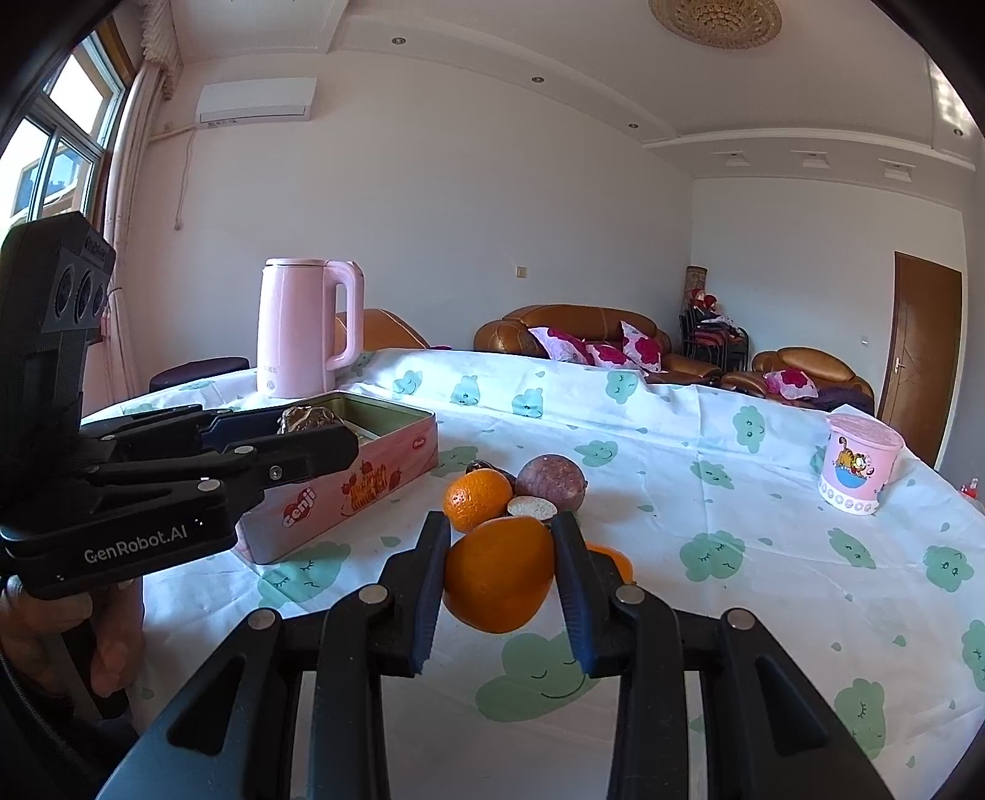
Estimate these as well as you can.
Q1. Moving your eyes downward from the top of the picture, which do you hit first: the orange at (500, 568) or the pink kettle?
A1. The pink kettle

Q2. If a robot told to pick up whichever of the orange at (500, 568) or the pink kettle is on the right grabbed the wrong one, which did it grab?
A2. The pink kettle

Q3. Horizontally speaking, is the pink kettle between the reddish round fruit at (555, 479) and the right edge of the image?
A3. No

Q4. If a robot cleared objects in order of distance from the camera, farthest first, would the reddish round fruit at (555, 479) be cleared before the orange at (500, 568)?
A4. Yes

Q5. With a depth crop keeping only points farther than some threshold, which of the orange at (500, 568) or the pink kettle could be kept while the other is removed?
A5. The pink kettle

